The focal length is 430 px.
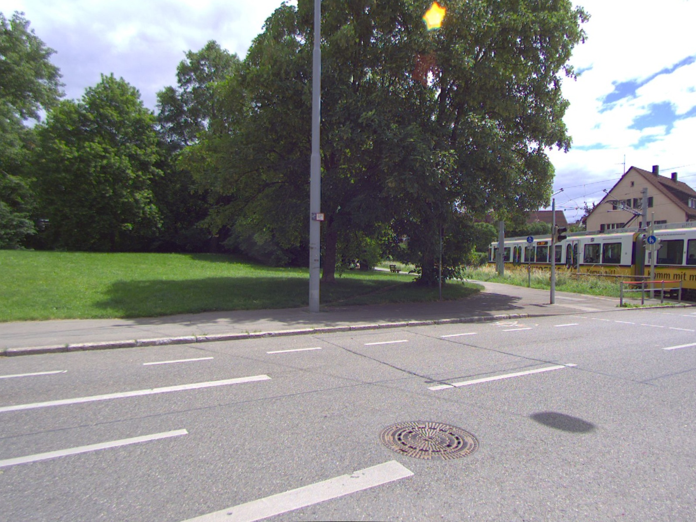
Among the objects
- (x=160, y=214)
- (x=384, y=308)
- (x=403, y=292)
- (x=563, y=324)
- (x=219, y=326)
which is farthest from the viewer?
(x=160, y=214)

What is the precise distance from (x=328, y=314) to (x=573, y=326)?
20.0 ft

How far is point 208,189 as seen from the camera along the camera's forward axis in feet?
54.3

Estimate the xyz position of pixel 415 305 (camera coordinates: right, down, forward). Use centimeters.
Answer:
(216, 136, 1368)

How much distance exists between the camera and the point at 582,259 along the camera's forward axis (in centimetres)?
2782

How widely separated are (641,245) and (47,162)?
3981 centimetres

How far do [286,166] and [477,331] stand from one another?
890 cm

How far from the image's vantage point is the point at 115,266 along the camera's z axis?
73.6ft

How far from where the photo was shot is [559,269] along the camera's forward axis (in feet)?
83.4

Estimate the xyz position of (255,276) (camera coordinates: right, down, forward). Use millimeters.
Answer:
(-4443, 736, 20585)

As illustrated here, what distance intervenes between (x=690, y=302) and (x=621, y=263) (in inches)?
257

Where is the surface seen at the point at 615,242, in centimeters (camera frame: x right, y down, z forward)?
(1557, -102, 2507)

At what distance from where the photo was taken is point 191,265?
2725 centimetres

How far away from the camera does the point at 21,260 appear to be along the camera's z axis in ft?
72.9

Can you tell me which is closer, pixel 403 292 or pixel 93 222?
pixel 403 292

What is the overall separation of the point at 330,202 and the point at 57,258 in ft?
62.6

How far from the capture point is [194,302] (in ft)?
38.5

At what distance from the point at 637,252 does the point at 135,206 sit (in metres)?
34.5

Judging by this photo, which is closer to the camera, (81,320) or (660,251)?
(81,320)

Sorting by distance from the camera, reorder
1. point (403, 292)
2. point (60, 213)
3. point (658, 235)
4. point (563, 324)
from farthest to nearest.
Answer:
1. point (60, 213)
2. point (658, 235)
3. point (403, 292)
4. point (563, 324)

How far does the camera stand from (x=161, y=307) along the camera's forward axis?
37.0 ft

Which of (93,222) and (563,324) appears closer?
(563,324)

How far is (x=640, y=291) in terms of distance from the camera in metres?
21.3
